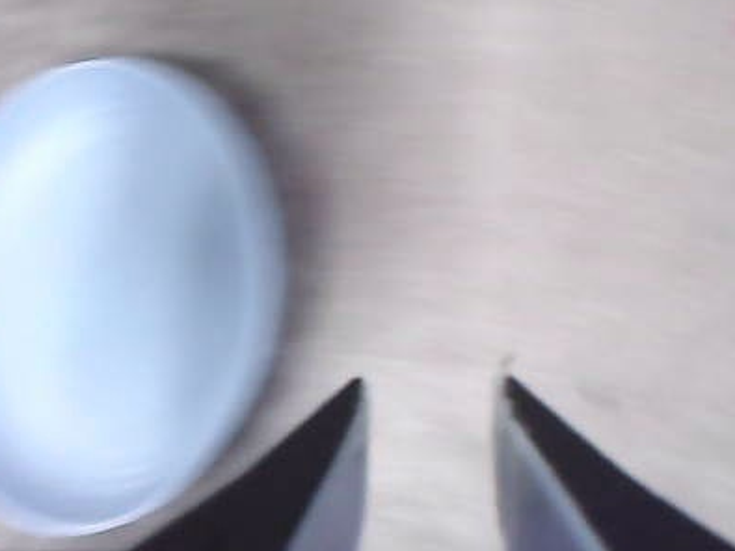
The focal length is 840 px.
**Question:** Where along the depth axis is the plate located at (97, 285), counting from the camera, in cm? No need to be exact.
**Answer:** 39 centimeters

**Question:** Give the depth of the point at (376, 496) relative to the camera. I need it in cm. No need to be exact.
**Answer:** 32 centimeters

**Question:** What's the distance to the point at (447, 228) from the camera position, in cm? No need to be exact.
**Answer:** 31 centimeters

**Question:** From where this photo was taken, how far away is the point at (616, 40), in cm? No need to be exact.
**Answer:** 29 centimeters

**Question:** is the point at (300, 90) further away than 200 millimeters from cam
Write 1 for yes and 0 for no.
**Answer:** 1

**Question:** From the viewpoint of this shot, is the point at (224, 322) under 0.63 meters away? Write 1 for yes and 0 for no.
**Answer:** 1

